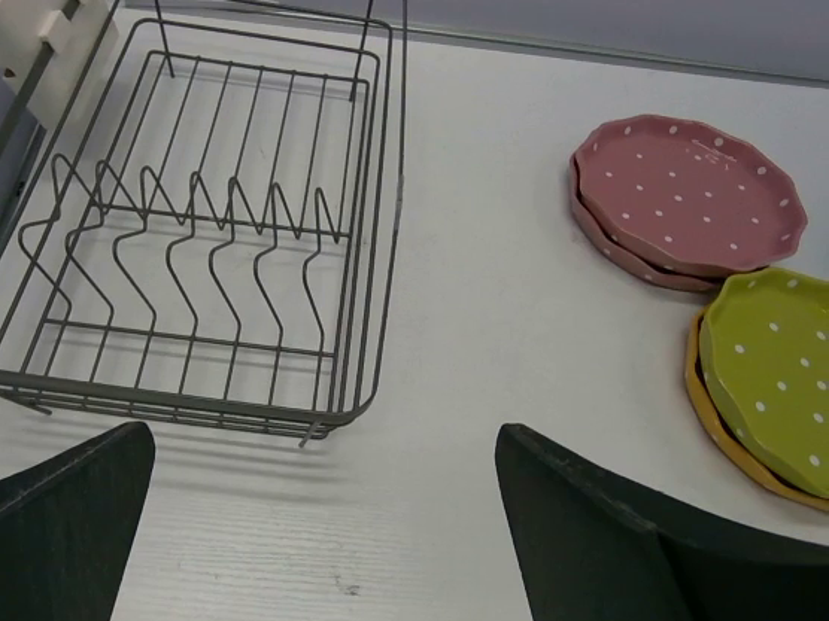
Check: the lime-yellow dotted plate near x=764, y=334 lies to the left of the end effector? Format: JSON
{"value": false}

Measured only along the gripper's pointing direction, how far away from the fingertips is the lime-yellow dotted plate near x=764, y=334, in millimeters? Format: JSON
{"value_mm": 220}

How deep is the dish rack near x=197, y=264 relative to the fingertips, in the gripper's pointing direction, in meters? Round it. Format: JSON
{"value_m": 0.27}

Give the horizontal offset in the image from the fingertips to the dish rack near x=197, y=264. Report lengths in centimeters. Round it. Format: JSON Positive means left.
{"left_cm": 11}

